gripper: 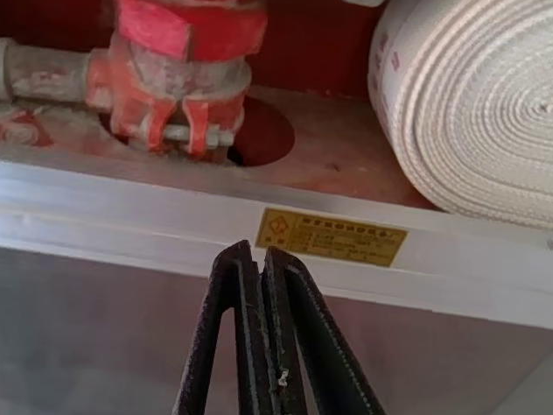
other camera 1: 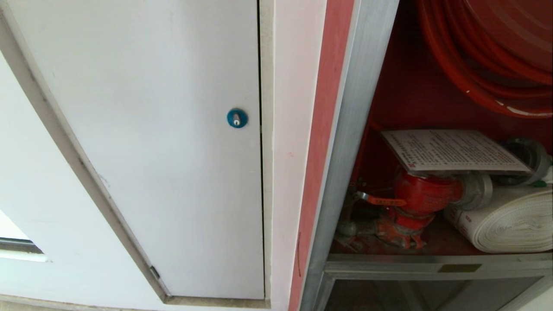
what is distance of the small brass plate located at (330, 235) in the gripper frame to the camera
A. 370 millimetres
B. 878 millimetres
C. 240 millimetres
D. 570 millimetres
A
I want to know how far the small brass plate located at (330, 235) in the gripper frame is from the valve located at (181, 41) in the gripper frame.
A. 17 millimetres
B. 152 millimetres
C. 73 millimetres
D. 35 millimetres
B
